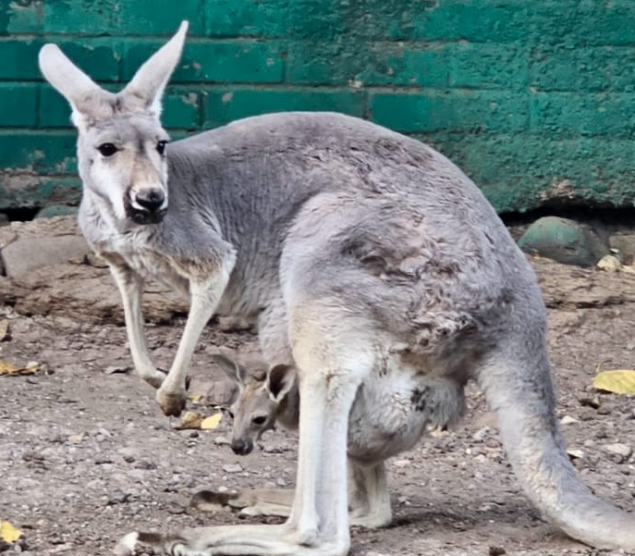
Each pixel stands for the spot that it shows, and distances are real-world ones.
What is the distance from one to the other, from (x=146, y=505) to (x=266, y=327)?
0.71 metres

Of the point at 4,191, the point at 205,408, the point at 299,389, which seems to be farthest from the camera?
the point at 4,191

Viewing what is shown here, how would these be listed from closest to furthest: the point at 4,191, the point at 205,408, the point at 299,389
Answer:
the point at 299,389, the point at 205,408, the point at 4,191

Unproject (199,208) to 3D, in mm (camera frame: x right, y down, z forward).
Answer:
(-350, -205, 4367)

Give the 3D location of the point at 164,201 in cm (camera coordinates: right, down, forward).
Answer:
(-42, -21, 405)

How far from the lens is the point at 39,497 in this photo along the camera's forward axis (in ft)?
14.9

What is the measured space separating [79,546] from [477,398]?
7.09 feet

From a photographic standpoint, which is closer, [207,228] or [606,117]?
[207,228]

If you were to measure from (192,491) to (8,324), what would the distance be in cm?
186

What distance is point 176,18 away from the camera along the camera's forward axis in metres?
6.60

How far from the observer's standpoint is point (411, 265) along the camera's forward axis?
4090mm

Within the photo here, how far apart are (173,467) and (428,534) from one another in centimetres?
105

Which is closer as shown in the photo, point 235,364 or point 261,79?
point 235,364

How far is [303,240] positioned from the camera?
165 inches

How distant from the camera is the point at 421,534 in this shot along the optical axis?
4.27 meters

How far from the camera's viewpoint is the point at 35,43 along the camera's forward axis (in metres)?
6.58

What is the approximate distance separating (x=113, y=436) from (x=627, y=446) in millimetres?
1835

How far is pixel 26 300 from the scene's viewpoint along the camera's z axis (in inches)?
249

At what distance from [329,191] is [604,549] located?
1.26 meters

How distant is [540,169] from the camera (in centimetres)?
680

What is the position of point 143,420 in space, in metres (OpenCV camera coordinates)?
(-0.64, 0.53, 5.47)

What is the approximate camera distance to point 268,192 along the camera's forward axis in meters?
4.34
